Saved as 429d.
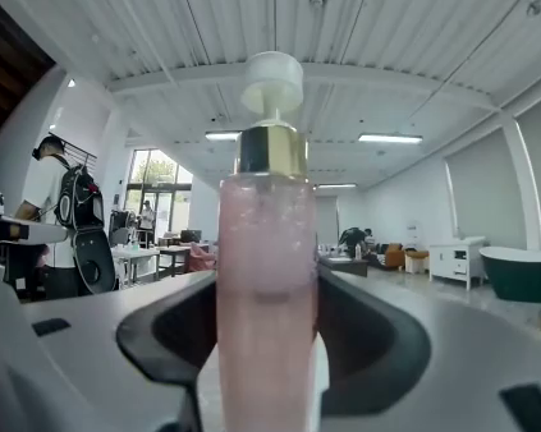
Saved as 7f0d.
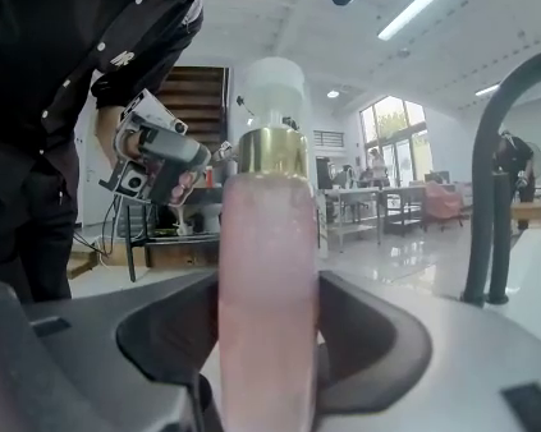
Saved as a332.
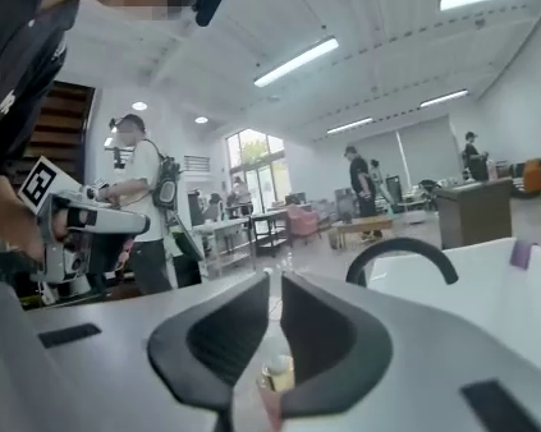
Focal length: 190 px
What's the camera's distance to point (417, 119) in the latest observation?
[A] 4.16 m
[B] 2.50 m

A

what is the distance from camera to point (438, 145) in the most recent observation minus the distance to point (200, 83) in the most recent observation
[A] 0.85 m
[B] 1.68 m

B

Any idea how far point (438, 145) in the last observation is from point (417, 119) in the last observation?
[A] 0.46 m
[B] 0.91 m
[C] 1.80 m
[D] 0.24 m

B

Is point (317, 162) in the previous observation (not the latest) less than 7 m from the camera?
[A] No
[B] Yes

B

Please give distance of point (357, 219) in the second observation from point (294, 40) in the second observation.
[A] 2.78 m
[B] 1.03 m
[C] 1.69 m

A

